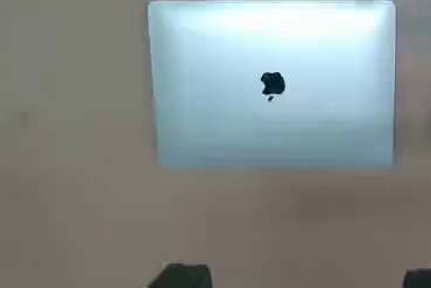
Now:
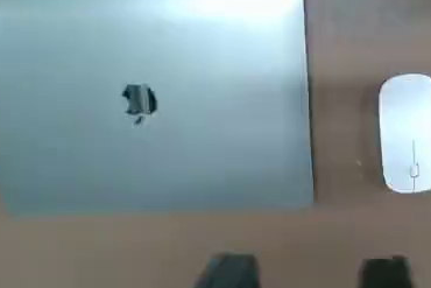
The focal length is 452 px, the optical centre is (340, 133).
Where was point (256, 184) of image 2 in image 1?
[351, 150]
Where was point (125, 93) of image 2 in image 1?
[262, 79]
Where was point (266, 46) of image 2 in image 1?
[367, 48]
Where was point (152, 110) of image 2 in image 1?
[280, 91]
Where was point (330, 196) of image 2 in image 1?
[403, 161]
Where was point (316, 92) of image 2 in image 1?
[399, 82]
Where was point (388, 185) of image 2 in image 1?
out of view
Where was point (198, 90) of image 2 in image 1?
[315, 78]
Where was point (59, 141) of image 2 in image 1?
[209, 112]
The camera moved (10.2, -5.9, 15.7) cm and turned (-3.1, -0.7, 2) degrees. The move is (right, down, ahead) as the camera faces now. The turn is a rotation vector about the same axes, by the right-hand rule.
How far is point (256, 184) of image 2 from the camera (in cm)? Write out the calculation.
Same point in image 1: (351, 150)
Lens distortion: small
Without the rotation = (351, 150) rotated by (3.1, 0.7, -2) degrees = (357, 125)
Parallax in x = 357 - 256 = 101 px
Pixels from centre = 357 - 340 = 17 px
Depth = (focal length * move right - pixels from centre * move ahead) / parallax = (452 * 10.2 - 17 * 15.7) / 101 = (4610.4 - 266.9) / 101 = 4343.5 / 101 = 43.0 cm
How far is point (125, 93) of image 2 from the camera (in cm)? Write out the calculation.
Same point in image 1: (262, 79)
Lens distortion: small
Without the rotation = (262, 79) rotated by (3.1, 0.7, -2) degrees = (265, 57)
Parallax in x = 265 - 125 = 140 px
Pixels from centre = 265 - 340 = -75 px
Depth = (focal length * move right - pixels from centre * move ahead) / parallax = (452 * 10.2 - (-75) * 15.7) / 140 = (4610.4 - (-1177.5)) / 140 = 5787.9 / 140 = 41.3 cm
